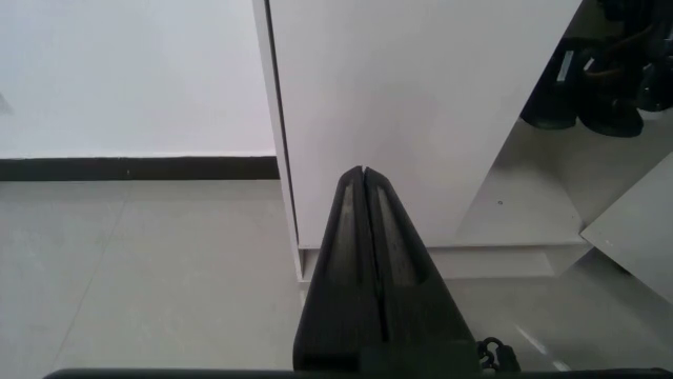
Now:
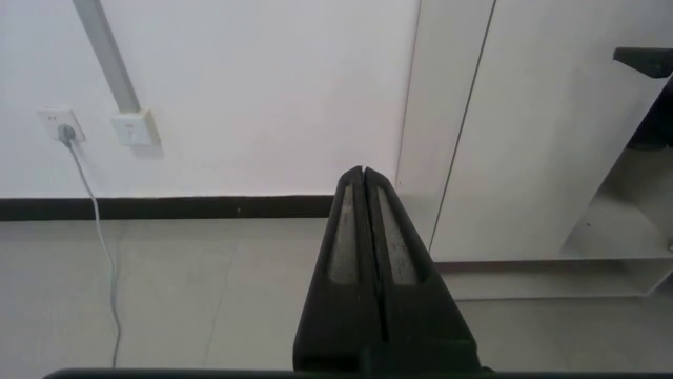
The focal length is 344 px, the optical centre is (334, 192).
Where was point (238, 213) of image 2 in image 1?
[122, 175]
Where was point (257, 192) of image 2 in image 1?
[137, 152]
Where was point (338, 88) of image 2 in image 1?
[195, 27]
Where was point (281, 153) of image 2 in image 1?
[150, 108]
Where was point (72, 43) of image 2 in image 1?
out of view
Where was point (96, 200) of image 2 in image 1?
out of view
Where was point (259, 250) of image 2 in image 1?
[142, 218]
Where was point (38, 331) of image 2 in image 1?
out of view
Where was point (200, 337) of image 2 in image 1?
[57, 318]
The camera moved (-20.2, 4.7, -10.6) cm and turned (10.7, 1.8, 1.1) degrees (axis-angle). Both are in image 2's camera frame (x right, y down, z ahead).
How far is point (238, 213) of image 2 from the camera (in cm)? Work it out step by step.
Same point in image 1: (122, 175)
Lens distortion: small
With the camera's turn undone = (122, 175) rotated by (-10.7, -1.8, -1.1) degrees = (105, 244)
Shift in x = 105 - 238 = -133 px
Pixels from centre = 105 - 334 = -229 px
Depth = (focal length * move right - pixels from centre * move ahead) / shift = (344 * (-20.2) - (-229) * (-10.6)) / (-133) = (-6948.8 - 2427.4) / (-133) = -9376.2 / (-133) = 70.5 cm
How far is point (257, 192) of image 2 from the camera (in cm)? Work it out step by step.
Same point in image 1: (137, 152)
Lens distortion: small
With the camera's turn undone = (137, 152) rotated by (-10.7, -1.8, -1.1) degrees = (123, 220)
Shift in x = 123 - 257 = -134 px
Pixels from centre = 123 - 334 = -211 px
Depth = (focal length * move right - pixels from centre * move ahead) / shift = (344 * (-20.2) - (-211) * (-10.6)) / (-134) = (-6948.8 - 2236.6) / (-134) = -9185.4 / (-134) = 68.5 cm
